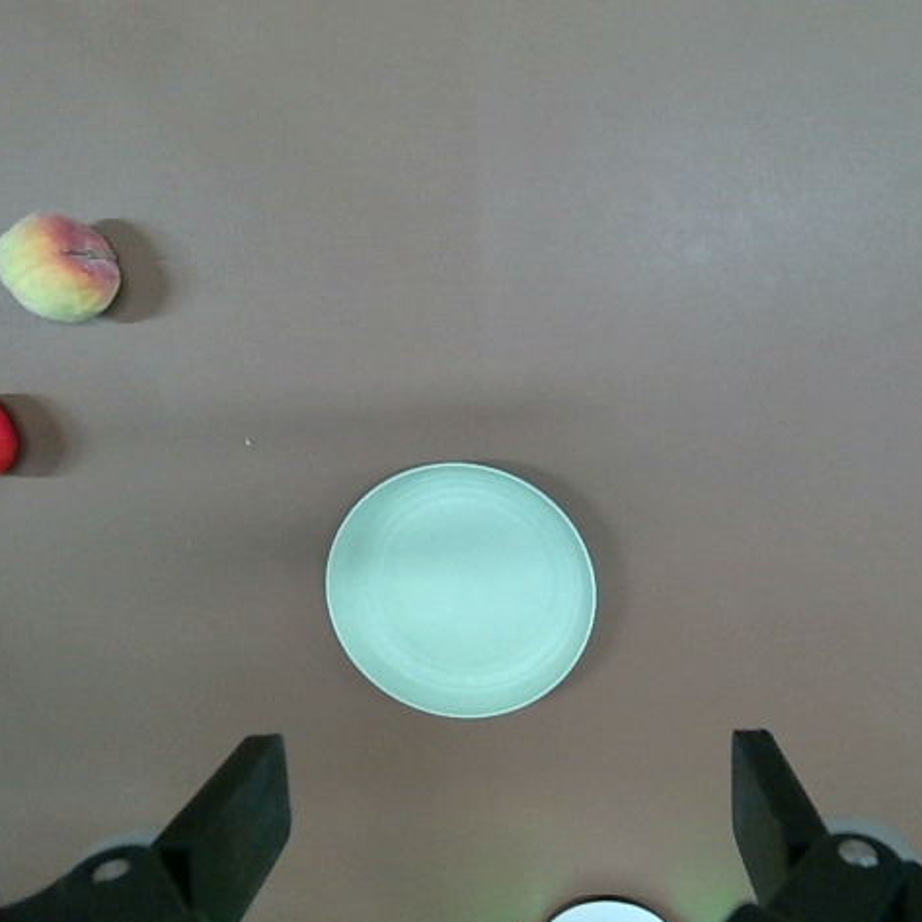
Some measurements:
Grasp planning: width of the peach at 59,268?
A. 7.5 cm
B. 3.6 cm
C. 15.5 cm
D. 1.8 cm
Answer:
A
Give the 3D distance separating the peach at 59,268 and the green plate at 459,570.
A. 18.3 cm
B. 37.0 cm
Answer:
B
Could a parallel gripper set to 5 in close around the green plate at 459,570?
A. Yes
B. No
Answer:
B
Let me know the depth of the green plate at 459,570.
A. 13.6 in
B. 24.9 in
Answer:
B
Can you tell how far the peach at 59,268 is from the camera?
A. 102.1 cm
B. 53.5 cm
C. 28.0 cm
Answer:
B
